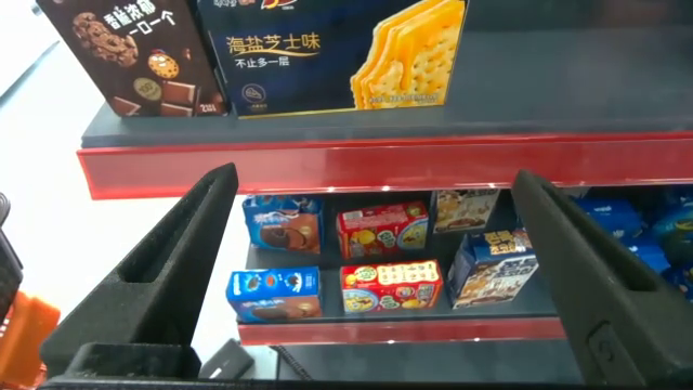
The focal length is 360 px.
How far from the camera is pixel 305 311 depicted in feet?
1.644

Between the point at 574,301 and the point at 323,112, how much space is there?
18.6 cm

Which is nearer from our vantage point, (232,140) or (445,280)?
(232,140)

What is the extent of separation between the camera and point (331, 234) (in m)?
0.576

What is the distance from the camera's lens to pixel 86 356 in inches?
2.47

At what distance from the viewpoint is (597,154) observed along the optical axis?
238 millimetres

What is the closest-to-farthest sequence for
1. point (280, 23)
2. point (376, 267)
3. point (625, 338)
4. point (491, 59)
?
point (625, 338) → point (280, 23) → point (491, 59) → point (376, 267)

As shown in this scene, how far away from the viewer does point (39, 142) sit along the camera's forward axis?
4.795 feet

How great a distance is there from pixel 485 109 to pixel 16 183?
1744mm

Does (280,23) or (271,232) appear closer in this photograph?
(280,23)

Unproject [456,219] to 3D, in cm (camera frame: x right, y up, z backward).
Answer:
(16.5, -2.7, -54.6)

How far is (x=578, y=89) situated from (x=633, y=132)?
0.046 meters

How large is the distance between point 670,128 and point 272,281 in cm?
42.8

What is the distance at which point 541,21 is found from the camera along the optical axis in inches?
12.39

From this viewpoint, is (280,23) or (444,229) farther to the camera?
(444,229)

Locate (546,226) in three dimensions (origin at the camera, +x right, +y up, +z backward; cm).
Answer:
(5.9, -0.7, -10.7)

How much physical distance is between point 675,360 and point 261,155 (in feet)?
0.693

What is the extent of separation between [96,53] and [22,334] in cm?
24.5

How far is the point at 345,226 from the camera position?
1.720ft

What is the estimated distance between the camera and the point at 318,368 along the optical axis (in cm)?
81.2

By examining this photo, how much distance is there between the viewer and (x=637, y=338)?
72 mm

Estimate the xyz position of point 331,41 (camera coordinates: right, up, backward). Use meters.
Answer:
(-0.009, 0.090, -0.200)

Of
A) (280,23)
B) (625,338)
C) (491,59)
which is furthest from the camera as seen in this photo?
(491,59)
